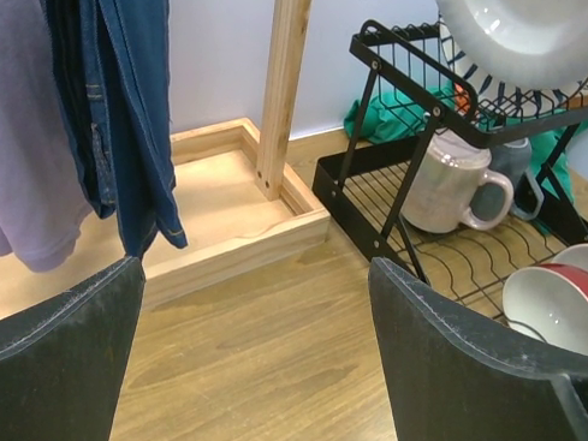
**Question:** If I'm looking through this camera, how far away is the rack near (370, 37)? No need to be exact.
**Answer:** 53 centimeters.

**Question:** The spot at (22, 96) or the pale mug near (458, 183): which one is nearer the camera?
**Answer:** The spot at (22, 96).

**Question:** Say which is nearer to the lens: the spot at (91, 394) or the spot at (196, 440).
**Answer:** The spot at (91, 394).

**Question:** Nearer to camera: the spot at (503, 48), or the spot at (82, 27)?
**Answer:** The spot at (82, 27).

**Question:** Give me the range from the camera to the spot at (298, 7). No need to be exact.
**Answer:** 48 centimeters.

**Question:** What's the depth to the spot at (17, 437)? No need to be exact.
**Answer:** 8 centimeters.

